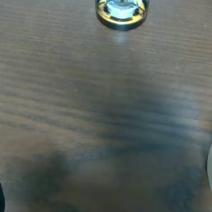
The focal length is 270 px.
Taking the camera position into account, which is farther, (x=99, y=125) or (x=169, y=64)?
(x=169, y=64)

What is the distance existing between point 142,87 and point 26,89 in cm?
8.8

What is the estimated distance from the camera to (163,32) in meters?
0.228

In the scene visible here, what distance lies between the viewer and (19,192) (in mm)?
171

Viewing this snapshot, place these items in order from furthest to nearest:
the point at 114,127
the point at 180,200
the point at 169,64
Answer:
the point at 169,64 > the point at 114,127 > the point at 180,200

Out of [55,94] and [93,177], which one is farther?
[55,94]

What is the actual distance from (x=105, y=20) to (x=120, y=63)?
42 millimetres

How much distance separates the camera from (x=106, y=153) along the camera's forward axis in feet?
0.596

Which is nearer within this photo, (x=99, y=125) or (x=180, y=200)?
(x=180, y=200)

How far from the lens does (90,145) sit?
0.604ft

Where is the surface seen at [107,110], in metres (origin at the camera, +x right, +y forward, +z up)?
(0.002, 0.195, -0.003)

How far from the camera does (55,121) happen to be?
192 millimetres

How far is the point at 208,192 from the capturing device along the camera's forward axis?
17.0 centimetres

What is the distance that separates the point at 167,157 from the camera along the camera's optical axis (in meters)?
0.180

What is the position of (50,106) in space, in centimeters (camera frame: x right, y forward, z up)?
(-4.0, 19.7, 0.0)

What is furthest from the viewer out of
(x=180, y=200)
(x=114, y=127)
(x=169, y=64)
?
(x=169, y=64)

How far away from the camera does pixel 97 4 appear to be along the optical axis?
228mm

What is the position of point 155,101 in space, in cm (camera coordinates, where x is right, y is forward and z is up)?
(3.7, 19.9, 0.3)

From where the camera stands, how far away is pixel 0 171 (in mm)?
177

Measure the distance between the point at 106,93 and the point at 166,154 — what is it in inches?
2.49

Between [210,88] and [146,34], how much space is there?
0.230 ft

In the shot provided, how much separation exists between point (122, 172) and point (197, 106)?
0.076 metres

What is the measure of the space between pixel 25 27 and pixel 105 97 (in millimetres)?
95
